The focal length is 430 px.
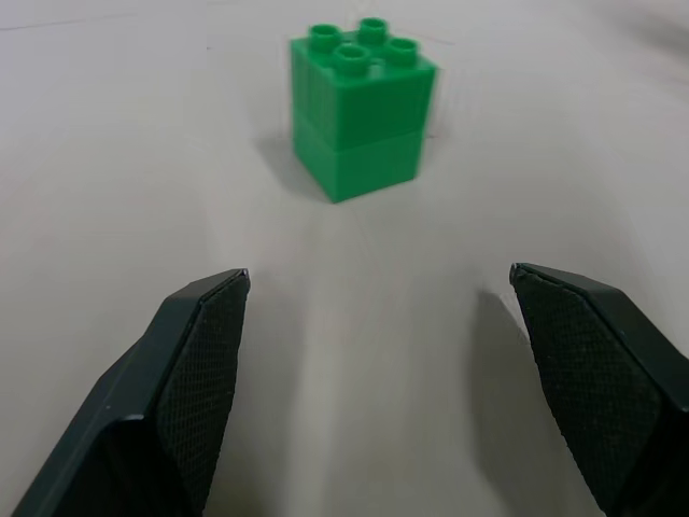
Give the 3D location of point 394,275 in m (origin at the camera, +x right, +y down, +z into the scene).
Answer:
(0.013, 0.005, 0.116)

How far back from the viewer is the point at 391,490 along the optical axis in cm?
8.0

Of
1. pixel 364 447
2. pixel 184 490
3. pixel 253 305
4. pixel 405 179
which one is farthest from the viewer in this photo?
pixel 405 179

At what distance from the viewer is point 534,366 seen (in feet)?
0.321

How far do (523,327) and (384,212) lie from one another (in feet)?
0.176

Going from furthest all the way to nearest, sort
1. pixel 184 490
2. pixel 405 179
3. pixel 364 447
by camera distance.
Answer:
pixel 405 179
pixel 364 447
pixel 184 490

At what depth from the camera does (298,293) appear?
11.0 centimetres

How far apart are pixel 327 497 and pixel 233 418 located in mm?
24

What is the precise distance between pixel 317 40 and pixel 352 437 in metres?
0.102

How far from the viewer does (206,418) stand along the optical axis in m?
0.073

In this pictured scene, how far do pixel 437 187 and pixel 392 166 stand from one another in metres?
0.020

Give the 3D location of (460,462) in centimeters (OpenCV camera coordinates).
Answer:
(2.2, 4.0, 8.3)

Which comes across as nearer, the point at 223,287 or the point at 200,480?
the point at 200,480

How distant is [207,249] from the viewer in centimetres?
11.9

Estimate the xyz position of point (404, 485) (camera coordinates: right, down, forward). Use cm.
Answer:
(1.1, 4.3, 8.0)

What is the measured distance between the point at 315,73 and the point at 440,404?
9.0 centimetres

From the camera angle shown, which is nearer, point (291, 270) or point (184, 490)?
point (184, 490)

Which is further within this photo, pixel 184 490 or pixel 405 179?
pixel 405 179

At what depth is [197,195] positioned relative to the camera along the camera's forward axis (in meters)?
0.136

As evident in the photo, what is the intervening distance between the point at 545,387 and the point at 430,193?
75mm

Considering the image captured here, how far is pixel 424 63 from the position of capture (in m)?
0.119

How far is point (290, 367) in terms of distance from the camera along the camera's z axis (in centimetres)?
9.6

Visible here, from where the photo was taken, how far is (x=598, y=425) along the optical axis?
67mm
